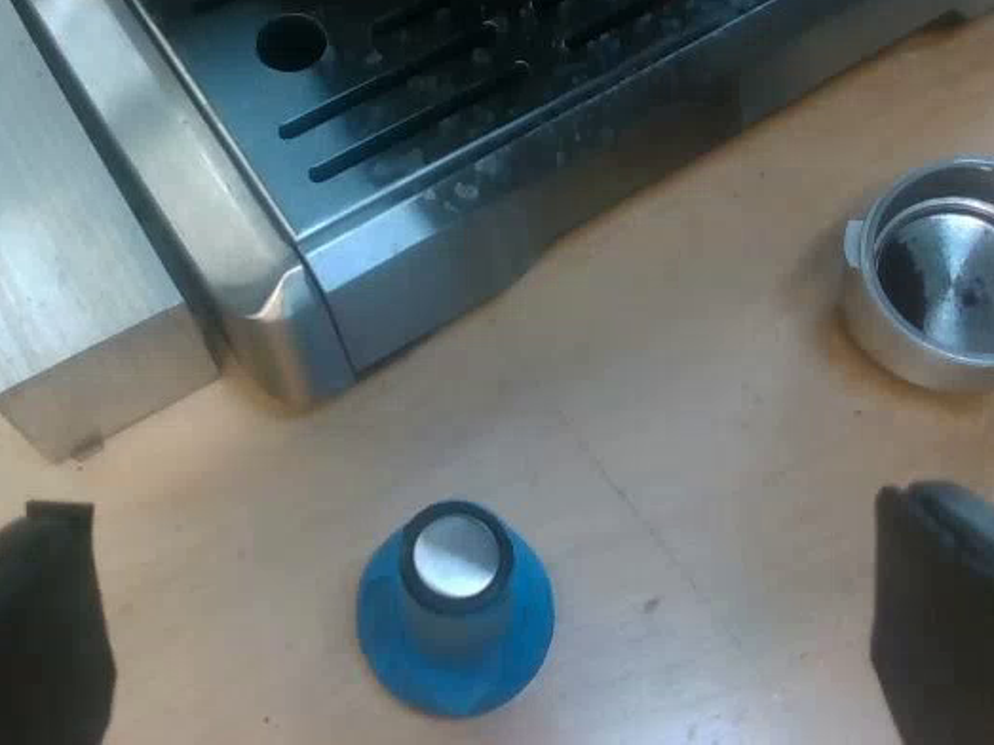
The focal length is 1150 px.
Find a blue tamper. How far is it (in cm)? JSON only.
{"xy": [457, 611], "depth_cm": 23.7}
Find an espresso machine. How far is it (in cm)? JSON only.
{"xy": [358, 65], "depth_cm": 30.7}
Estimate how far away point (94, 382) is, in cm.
29.3
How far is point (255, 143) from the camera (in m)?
0.297
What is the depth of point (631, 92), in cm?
30.9
